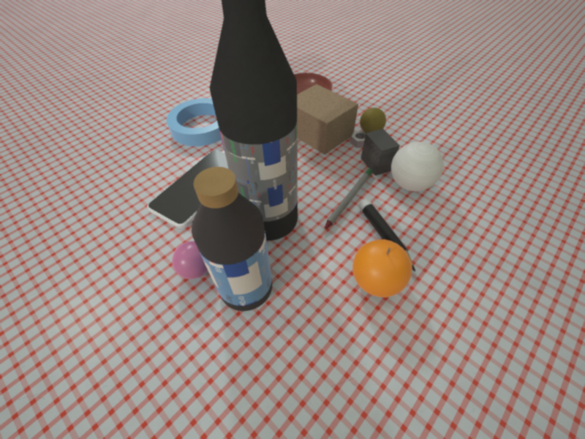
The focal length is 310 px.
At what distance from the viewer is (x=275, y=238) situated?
1.271 feet

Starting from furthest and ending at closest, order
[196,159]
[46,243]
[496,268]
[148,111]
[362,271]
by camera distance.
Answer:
1. [148,111]
2. [196,159]
3. [46,243]
4. [496,268]
5. [362,271]

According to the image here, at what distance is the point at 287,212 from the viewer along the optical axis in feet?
1.180

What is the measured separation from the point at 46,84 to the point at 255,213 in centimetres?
69.1

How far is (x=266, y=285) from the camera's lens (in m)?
0.318

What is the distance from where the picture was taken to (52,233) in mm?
402

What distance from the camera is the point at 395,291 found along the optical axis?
1.011ft

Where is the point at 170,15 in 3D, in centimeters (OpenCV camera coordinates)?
(-35.6, -59.1, 88.8)

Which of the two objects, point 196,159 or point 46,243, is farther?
point 196,159

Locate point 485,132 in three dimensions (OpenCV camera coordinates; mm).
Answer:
(328, -149, 520)

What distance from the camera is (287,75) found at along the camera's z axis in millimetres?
249

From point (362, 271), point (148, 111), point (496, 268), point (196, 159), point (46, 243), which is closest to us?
point (362, 271)

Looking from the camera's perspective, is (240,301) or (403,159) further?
(403,159)

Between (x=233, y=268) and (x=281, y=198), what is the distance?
0.347 ft

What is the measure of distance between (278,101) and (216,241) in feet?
0.402

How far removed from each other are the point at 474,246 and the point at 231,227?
308 mm

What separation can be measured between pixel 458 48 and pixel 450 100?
0.241 metres

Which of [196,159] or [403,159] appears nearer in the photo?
[403,159]

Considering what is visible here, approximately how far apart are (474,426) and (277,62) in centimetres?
34.6

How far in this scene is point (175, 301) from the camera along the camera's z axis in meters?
0.340

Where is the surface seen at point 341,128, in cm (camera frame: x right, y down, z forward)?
(7.6, -14.3, 48.0)

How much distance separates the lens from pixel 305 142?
508 mm

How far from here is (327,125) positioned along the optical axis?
44.9 centimetres
